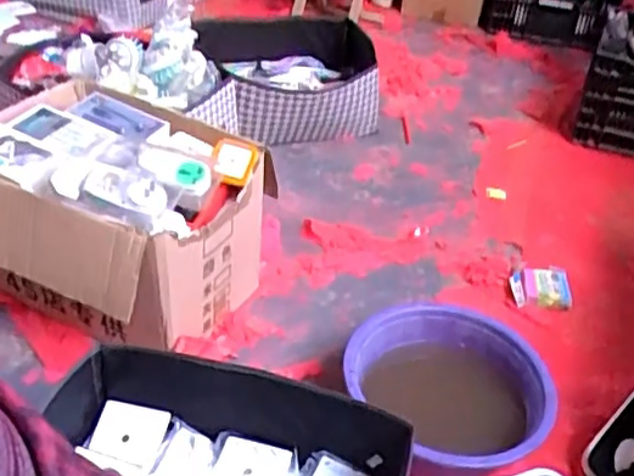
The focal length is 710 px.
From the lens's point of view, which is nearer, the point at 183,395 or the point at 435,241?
the point at 183,395

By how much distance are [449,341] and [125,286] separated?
48.8 cm

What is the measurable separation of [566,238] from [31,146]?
3.661 feet

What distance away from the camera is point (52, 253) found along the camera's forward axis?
1002 mm

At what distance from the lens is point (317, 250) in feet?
4.53

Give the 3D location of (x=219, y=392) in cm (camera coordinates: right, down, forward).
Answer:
(-11.9, 18.9, 87.1)

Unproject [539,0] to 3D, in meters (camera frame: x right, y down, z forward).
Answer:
(0.658, -0.699, 2.110)

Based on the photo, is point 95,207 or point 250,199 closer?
point 95,207

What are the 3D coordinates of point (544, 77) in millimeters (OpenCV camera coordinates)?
(679, -478, 2119)

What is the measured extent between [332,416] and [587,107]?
1.18 m

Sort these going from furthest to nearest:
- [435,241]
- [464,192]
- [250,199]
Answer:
[464,192] → [435,241] → [250,199]

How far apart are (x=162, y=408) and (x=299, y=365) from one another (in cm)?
27.0

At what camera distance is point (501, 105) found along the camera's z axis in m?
2.17

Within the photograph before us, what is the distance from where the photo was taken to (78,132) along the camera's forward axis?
1.11 metres

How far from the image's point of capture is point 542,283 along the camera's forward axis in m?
1.29

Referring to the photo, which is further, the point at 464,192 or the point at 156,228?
the point at 464,192

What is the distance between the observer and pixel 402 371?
1057 mm

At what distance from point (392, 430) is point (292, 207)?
0.85 metres

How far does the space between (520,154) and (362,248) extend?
0.60 metres

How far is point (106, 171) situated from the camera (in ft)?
3.25

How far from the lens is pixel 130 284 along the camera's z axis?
1.00m

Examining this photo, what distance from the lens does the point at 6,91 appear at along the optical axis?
168.3 cm

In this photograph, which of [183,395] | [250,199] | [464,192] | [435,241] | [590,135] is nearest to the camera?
[183,395]
